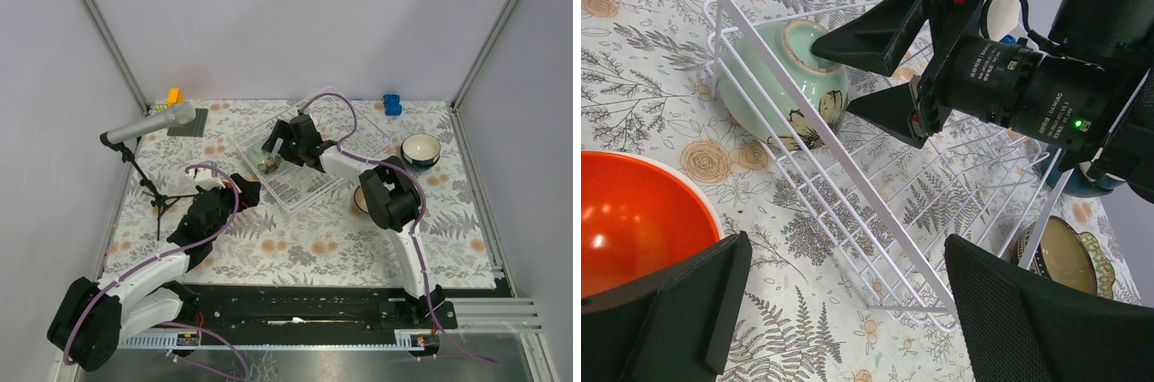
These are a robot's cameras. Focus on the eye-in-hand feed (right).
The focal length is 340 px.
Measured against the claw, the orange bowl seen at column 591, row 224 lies left.
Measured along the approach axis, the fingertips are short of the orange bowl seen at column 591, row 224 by 0.04 m.
